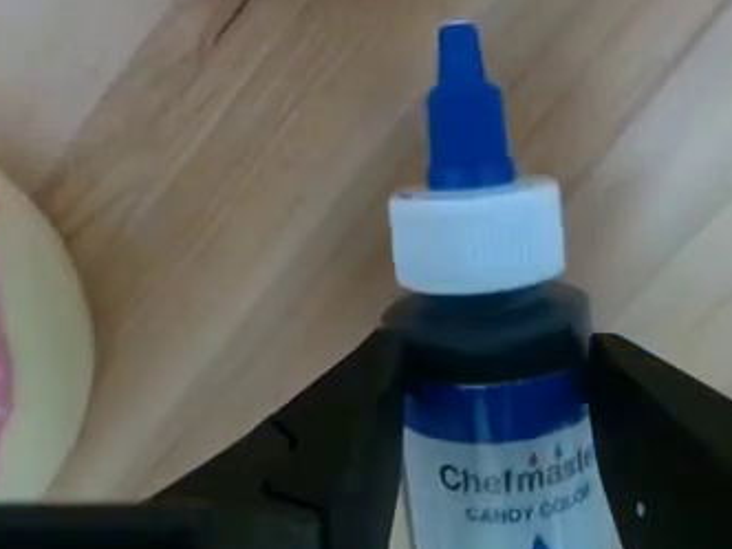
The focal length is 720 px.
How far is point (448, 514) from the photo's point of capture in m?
0.10

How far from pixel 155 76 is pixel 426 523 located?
8.8 cm

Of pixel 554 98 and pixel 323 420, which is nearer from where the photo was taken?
pixel 323 420

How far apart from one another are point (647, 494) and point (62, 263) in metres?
0.10

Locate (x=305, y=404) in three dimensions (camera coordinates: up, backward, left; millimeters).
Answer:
(-14, -81, 6)

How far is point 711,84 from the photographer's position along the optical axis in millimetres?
122

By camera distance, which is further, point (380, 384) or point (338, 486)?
point (380, 384)

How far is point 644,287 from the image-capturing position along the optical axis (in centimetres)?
13.1

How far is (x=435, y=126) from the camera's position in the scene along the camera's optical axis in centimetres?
10.6

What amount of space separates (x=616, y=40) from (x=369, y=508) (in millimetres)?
90

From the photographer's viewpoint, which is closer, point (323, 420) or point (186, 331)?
point (323, 420)

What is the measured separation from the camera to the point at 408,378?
0.10 meters

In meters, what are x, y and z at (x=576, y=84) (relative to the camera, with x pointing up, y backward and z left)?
(0.034, -0.124, -0.038)

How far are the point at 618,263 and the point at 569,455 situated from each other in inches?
1.74

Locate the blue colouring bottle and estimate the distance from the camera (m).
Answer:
[486,347], 0.098 m

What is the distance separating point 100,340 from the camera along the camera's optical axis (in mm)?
140

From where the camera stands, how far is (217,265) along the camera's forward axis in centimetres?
13.6

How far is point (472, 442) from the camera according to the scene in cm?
10.0
